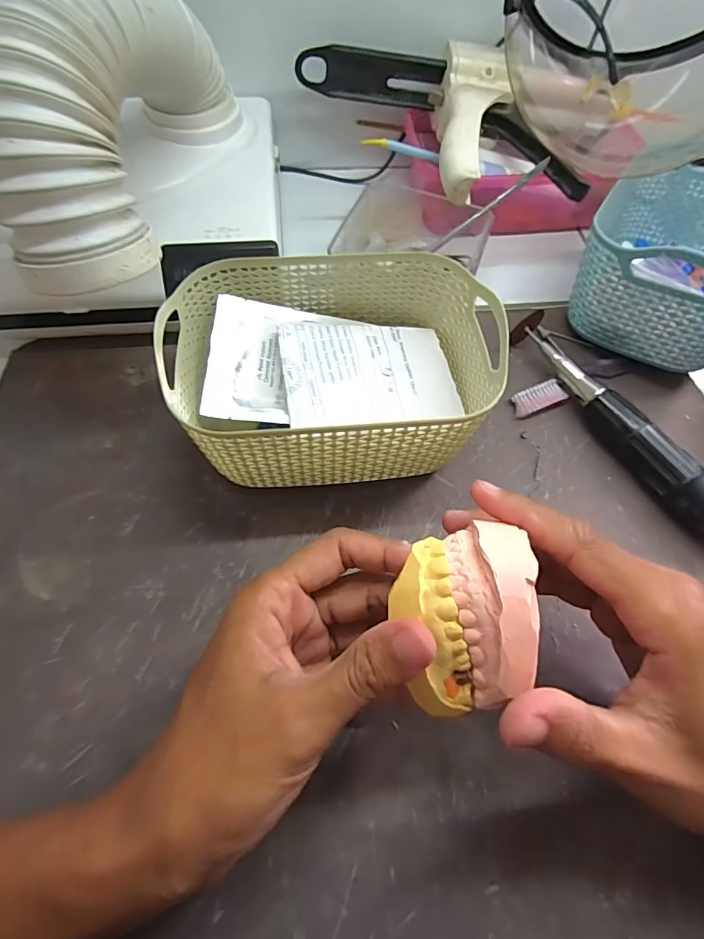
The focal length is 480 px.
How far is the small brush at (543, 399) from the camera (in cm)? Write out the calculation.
Opposite edges: (514, 412), (565, 391)
Actual size across the view ≈ 3.8 cm
Size in the image = √((565 - 514)² + (412 - 391)²) = 55 px
Depth = focal length · actual size / size in the image = 480 · 3.8 / 55 = 33.2 cm
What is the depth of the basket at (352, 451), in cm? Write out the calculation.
Opposite edges: (157, 377), (508, 365)
Actual size across the view ≈ 20.9 cm
Size in the image = √((508 - 157)² + (377 - 365)²) = 351 px
Depth = focal length · actual size / size in the image = 480 · 20.9 / 351 = 28.6 cm
